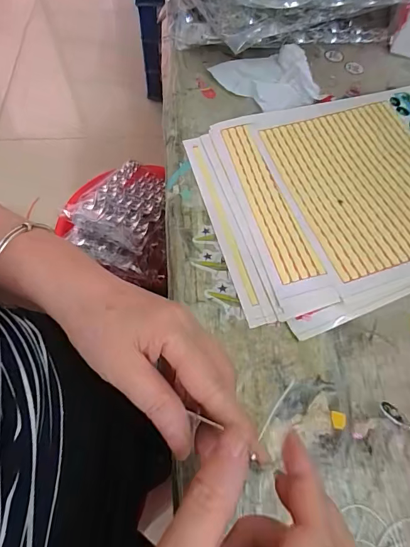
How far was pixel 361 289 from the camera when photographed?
34.6 cm

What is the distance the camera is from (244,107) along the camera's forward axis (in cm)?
42.2

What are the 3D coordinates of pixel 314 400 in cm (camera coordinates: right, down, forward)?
(8.6, 9.3, 32.4)

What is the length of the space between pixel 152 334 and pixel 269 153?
0.27 m

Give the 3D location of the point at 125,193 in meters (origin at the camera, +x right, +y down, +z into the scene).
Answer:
(-0.209, -0.216, 0.906)

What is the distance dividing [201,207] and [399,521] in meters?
0.28

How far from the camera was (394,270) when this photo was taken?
0.35 metres

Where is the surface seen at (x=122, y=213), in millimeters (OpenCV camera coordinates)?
(-197, -152, 839)

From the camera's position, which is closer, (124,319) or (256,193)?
(124,319)

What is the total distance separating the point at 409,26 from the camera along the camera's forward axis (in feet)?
1.46

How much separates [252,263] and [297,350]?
0.271 ft

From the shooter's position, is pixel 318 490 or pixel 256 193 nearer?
pixel 318 490

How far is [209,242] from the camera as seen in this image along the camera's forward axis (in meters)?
0.36

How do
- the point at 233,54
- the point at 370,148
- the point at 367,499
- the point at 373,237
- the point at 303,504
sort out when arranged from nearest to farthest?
1. the point at 303,504
2. the point at 367,499
3. the point at 373,237
4. the point at 370,148
5. the point at 233,54

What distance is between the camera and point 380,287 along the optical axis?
0.35 meters

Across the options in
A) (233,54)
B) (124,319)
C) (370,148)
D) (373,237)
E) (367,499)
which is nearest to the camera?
(124,319)

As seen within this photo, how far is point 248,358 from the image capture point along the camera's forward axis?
33.1 cm

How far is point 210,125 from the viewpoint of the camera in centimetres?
41.0

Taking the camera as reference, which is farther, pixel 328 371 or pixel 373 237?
pixel 373 237

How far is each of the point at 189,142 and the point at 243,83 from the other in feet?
0.39

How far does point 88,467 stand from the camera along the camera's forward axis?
0.33 m

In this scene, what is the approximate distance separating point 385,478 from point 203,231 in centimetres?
23.6

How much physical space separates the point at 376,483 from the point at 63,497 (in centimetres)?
23.1
